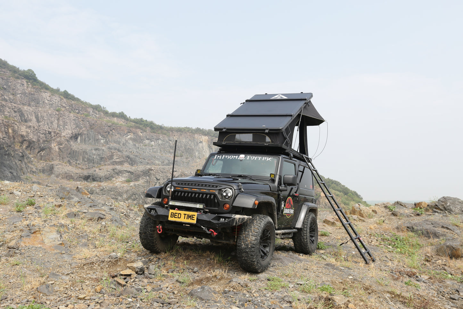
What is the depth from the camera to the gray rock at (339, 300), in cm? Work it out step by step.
Edges: (330, 300), (348, 298)
True size across the line of sight: about 23.8 cm
Apparent size = sqrt((348 - 330)^2 + (300 - 298)^2) = 18 px
Focal length: about 310 px
Distance = focal length * true size / apparent size = 310 * 23.8 / 18 = 409.9 cm
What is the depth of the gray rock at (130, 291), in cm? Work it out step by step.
Edges: (121, 291), (137, 291)
True size across the line of sight: about 22.9 cm
Apparent size = 137 - 121 = 16 px
Distance = focal length * true size / apparent size = 310 * 22.9 / 16 = 443.7 cm
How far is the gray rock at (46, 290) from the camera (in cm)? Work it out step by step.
Edges: (36, 289), (53, 289)
True size across the line of sight: about 23.1 cm
Apparent size = 53 - 36 = 17 px
Distance = focal length * true size / apparent size = 310 * 23.1 / 17 = 421.2 cm
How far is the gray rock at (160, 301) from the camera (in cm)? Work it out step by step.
Edges: (151, 299), (167, 302)
True size across the line of sight: about 21.0 cm
Apparent size = sqrt((167 - 151)^2 + (302 - 299)^2) = 16 px
Distance = focal length * true size / apparent size = 310 * 21.0 / 16 = 406.9 cm
